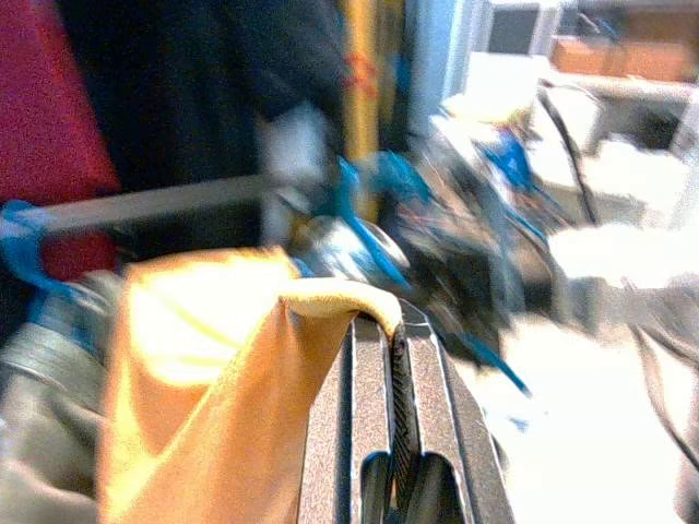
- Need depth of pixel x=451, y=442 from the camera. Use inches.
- 2.7 inches.
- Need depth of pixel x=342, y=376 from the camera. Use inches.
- 3.1 inches.
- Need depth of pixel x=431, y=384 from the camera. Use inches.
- 3.0 inches.
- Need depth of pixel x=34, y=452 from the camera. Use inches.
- 11.9 inches.
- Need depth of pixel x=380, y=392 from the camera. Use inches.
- 2.9 inches.
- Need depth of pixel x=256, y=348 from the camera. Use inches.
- 4.4 inches.
